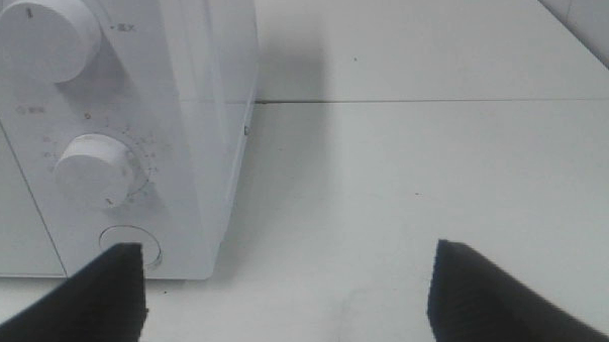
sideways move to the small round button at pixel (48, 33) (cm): left 9.7
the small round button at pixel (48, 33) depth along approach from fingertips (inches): 4.5
